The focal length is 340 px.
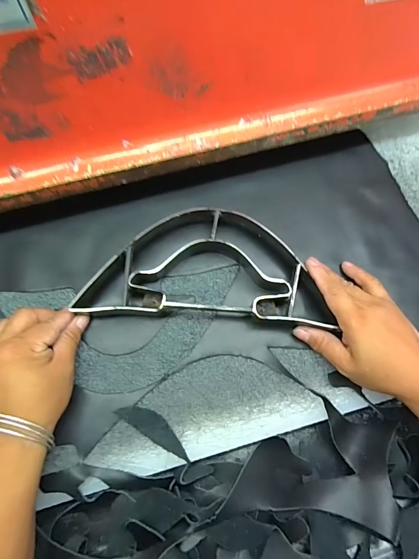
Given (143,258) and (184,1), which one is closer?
(184,1)

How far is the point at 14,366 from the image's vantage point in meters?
0.281

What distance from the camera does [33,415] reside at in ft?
0.924

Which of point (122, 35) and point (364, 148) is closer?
point (122, 35)

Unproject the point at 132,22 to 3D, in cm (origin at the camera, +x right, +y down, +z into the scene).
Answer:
(-5.3, -17.7, 23.5)

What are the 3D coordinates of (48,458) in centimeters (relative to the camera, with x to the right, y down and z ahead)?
(-14.9, 16.6, 31.5)

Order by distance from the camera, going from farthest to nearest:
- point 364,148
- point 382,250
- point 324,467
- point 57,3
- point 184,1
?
point 364,148 → point 382,250 → point 324,467 → point 184,1 → point 57,3

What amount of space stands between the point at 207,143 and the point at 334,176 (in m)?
0.170

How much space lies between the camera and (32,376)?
0.942ft

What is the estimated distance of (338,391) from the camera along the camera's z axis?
346mm

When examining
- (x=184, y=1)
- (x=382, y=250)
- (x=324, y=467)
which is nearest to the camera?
(x=184, y=1)

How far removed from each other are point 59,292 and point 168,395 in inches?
6.29

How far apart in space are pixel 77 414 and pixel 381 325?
30.0 cm

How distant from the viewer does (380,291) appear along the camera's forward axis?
35.1 centimetres

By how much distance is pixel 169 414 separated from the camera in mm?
334

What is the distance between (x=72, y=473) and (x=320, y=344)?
0.262 m

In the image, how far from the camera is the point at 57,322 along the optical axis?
32.3 cm

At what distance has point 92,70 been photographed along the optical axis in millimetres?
258

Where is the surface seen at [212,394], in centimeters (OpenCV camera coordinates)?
(0.3, 11.5, 34.2)

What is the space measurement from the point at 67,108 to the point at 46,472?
1.045 ft

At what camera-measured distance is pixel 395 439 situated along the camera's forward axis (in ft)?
1.136

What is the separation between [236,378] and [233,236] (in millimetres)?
155
